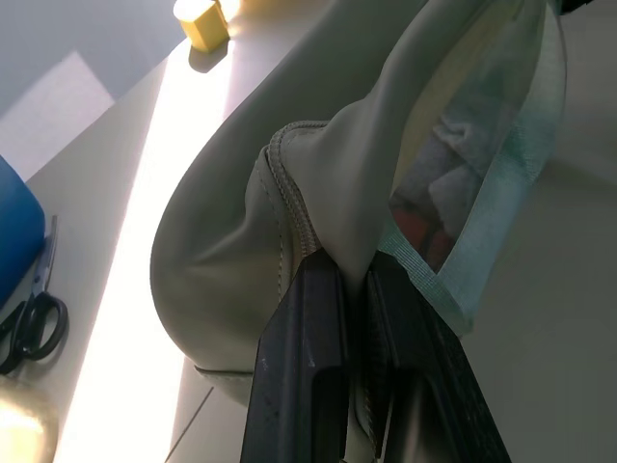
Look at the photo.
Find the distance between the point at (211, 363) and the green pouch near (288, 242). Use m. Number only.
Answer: 0.050
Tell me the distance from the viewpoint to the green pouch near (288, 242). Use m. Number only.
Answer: 0.096
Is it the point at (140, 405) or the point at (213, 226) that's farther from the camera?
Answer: point at (140, 405)
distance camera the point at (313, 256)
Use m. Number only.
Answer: 0.081
